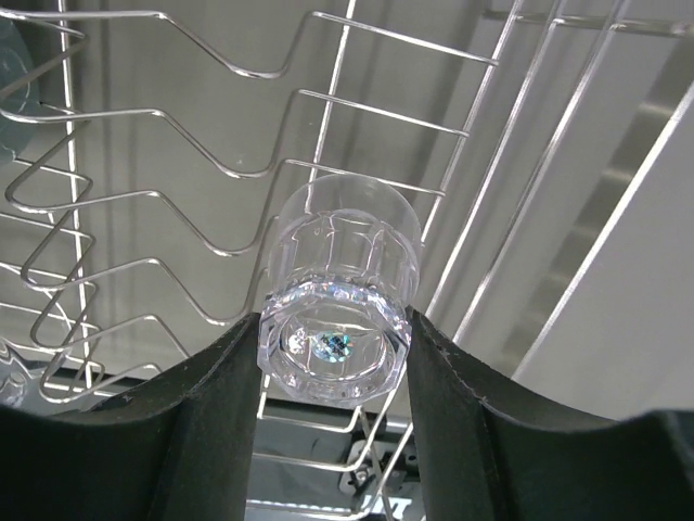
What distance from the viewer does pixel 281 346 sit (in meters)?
0.130

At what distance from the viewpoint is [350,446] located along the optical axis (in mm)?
330

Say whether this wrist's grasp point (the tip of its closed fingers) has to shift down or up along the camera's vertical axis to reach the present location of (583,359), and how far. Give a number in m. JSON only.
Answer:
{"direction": "down", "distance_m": 0.047}

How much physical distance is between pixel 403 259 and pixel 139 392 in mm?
99

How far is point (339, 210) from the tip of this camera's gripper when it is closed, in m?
0.042

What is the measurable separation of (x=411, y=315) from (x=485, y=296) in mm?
143

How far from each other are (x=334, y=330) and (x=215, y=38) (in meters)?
0.147

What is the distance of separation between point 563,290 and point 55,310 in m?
0.316

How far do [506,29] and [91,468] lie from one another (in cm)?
19.8

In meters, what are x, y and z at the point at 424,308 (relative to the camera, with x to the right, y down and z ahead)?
(0.049, 0.028, 0.270)

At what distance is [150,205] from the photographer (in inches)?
9.09

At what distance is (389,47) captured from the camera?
19.3 centimetres

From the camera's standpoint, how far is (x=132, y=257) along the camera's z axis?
0.247 metres

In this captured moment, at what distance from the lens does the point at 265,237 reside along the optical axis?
0.241 meters

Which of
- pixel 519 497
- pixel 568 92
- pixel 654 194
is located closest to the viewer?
pixel 519 497

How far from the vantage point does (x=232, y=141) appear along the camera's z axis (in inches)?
8.43

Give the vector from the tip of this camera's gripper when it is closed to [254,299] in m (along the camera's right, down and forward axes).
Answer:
(-0.053, 0.001, 0.113)

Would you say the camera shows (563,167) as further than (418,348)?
Yes

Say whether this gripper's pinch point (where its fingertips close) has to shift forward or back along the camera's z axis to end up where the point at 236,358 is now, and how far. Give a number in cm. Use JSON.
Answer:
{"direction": "back", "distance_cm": 4.4}

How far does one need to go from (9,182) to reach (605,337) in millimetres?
371

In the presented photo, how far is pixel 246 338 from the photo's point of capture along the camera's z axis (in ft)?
0.388

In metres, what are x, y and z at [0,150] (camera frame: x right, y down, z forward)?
(-0.143, -0.047, 0.173)

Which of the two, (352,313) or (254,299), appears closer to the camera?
(352,313)

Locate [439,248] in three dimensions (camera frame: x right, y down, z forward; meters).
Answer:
(0.054, -0.009, 0.248)

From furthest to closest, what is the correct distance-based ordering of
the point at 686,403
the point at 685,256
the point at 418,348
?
the point at 686,403, the point at 685,256, the point at 418,348

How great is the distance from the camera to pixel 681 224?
0.797 feet
